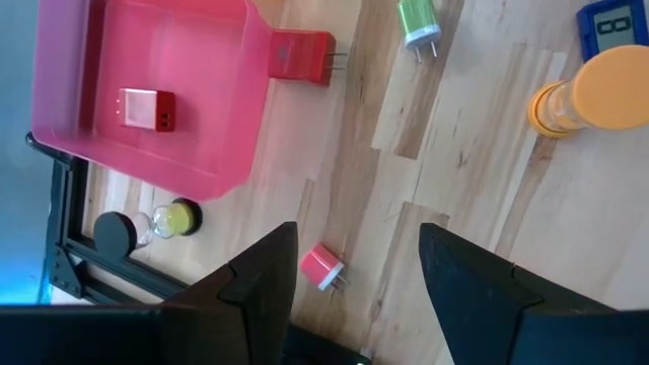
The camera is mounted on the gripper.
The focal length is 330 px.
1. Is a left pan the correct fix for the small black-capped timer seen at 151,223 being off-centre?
yes
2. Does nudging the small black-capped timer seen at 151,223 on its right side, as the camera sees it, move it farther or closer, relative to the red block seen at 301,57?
farther
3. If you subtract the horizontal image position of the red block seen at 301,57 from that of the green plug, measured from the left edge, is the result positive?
yes
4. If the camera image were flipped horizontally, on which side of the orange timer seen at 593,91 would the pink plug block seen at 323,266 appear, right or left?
right
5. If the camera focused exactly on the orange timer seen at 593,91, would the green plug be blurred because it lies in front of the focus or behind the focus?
behind the focus
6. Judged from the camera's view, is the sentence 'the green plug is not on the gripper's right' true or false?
false
